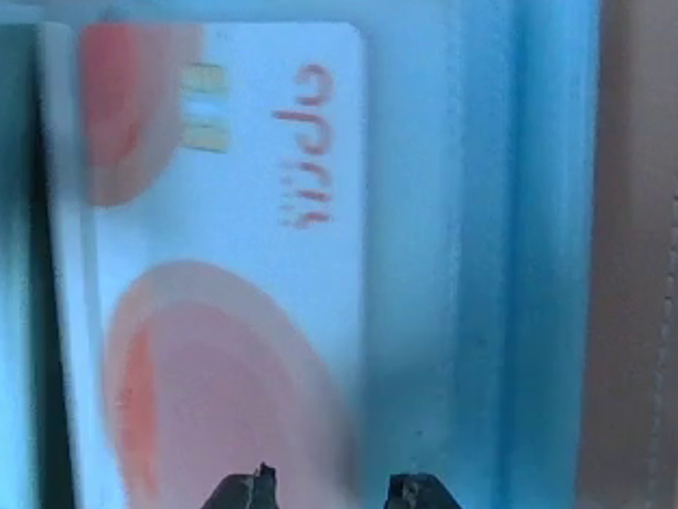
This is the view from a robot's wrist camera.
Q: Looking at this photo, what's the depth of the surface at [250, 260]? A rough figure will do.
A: 11 cm
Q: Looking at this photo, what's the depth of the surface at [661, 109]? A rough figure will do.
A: 10 cm
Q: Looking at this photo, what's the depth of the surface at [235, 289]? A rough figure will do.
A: 11 cm
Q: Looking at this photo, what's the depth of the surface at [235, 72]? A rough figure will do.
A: 11 cm
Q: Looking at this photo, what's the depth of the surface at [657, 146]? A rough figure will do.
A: 10 cm
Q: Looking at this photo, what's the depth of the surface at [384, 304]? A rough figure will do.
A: 10 cm
